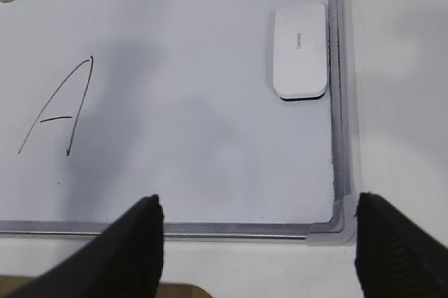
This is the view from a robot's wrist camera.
> narrower than 1 in, the white eraser at [299, 40]?
No
> distance from camera to the white eraser at [299, 40], in inches?
The white eraser at [299, 40] lies at roughly 18.4 in from the camera.
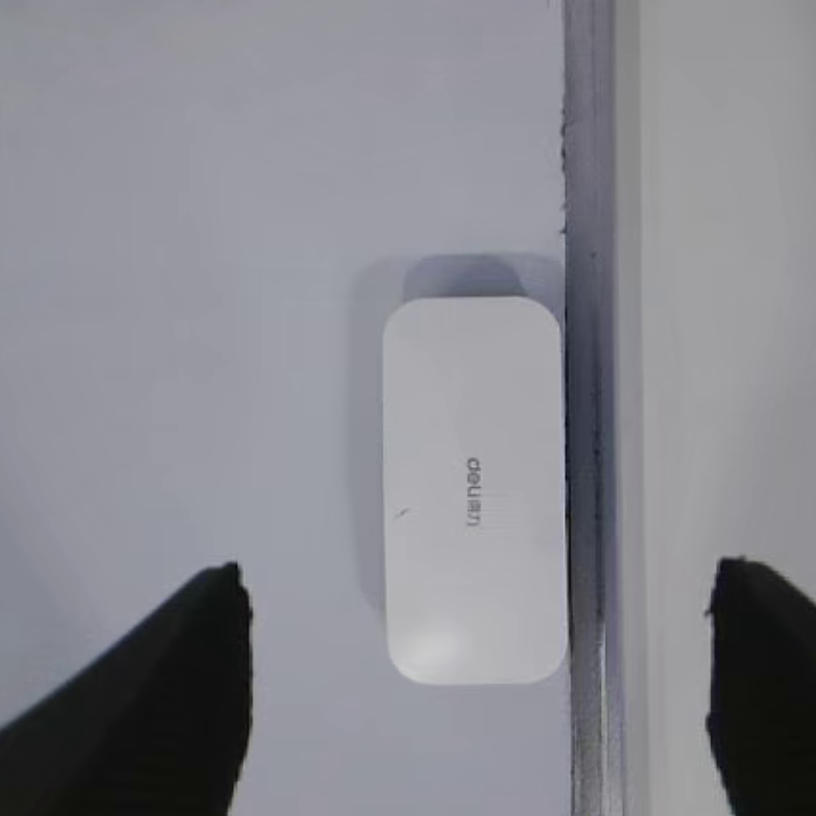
> distance from camera to the white eraser at [476, 541], in inches?
The white eraser at [476, 541] lies at roughly 12.5 in from the camera.
